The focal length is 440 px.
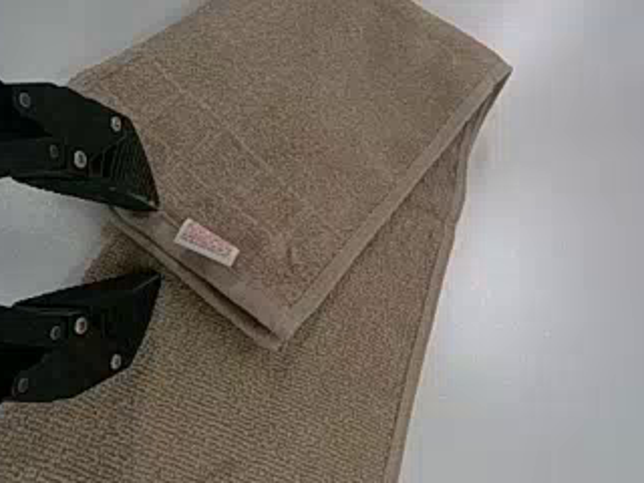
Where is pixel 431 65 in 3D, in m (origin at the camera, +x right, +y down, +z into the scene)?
(0.070, -0.114, 0.283)

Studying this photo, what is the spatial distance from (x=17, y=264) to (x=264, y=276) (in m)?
0.106

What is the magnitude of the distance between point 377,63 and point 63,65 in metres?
0.181

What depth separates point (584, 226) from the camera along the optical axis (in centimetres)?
34.2

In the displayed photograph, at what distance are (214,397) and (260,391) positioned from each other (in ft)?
0.068

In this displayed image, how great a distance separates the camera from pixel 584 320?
0.997 ft

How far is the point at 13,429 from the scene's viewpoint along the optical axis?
0.158m

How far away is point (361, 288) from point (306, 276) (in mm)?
38

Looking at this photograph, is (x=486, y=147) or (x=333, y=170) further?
(x=486, y=147)

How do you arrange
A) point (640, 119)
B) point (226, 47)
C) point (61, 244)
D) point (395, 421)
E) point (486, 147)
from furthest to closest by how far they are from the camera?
point (640, 119), point (486, 147), point (226, 47), point (395, 421), point (61, 244)

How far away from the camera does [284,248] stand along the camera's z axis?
0.692ft

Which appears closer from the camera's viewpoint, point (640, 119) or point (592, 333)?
point (592, 333)

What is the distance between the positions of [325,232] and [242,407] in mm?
91

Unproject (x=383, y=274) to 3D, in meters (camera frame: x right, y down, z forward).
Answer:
(0.034, 0.018, 0.243)

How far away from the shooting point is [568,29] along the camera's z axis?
451mm

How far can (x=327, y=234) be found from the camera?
223 mm

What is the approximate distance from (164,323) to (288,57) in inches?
6.66

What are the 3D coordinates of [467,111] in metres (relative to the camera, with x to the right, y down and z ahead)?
(0.090, -0.080, 0.273)

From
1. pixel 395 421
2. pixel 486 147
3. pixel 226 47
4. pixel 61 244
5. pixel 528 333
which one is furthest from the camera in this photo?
pixel 486 147

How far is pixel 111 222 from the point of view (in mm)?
200

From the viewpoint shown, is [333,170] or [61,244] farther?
[333,170]

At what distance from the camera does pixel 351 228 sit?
0.751 ft

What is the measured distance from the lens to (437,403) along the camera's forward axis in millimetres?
236
